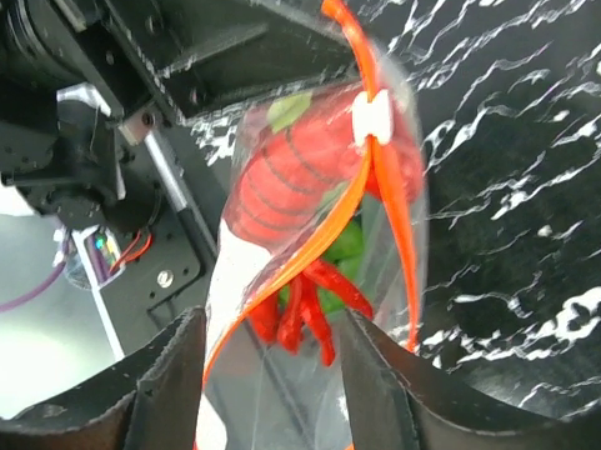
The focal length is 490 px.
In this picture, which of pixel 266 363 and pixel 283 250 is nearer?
pixel 283 250

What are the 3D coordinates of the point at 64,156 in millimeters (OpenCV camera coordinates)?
(-170, -49, 347)

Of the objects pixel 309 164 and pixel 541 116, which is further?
pixel 541 116

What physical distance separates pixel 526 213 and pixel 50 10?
0.33 m

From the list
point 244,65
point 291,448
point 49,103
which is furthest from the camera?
point 291,448

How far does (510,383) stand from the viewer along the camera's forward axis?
341 mm

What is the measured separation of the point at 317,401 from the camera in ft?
1.25

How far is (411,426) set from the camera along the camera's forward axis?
0.241 ft

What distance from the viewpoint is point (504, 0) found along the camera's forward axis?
0.42 metres

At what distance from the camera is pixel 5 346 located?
49.6 centimetres

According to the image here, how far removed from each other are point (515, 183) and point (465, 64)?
112 millimetres

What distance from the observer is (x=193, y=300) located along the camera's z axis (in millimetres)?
436

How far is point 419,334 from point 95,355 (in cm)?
30.4

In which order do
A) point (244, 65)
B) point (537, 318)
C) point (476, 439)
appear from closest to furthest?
point (476, 439), point (244, 65), point (537, 318)

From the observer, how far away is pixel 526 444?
0.04 m

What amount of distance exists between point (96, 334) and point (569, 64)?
47.1 centimetres

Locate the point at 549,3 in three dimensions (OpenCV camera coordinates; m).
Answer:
(0.199, -0.177, 0.410)

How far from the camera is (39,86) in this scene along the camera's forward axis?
0.27m

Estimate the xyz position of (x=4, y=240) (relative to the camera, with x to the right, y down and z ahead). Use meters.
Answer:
(-0.338, 0.018, 0.539)

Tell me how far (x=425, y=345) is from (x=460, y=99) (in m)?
0.20

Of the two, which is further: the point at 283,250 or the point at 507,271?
the point at 507,271

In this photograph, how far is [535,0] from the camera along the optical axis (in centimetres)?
41.5

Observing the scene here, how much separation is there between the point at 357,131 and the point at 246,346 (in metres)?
0.29
